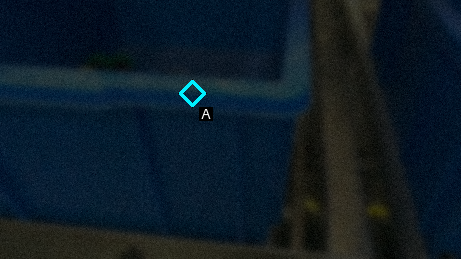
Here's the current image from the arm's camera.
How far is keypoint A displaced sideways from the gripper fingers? 4.3cm to the left
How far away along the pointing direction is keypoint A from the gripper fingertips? 12.1cm
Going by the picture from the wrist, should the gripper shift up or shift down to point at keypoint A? up
